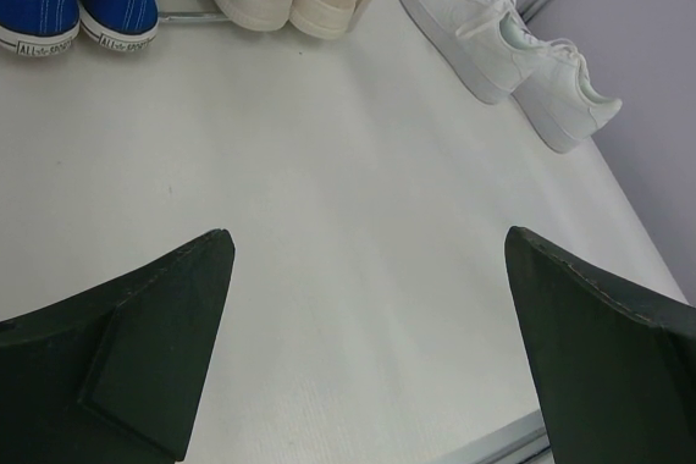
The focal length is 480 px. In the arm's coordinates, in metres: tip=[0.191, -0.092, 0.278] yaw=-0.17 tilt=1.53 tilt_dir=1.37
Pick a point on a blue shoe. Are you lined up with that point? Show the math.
Blue shoe: pixel (22, 0)
Spot straight below the gripper: (188, 405)
Offset right in the picture ≈ -0.192 m
Offset up in the picture ≈ 0.237 m
Picture right, in the arm's axes = (cos(yaw), sin(yaw)) = (cos(-0.17), sin(-0.17)) = (0.986, -0.169)
Picture up, in the arm's axes = (-sin(yaw), cos(yaw)) = (0.169, 0.986)
Move = offset right × picture right + offset up × picture up = -0.192 × (0.986, -0.169) + 0.237 × (0.169, 0.986) = (-0.149, 0.266) m
Target = tip + move = (0.191, -0.092) + (-0.149, 0.266) = (0.042, 0.174) m
Distance to move = √((-0.149)² + 0.266²) = 0.305 m
Lined up (within 0.02 m)? 0.305 ≥ 0.02, so no
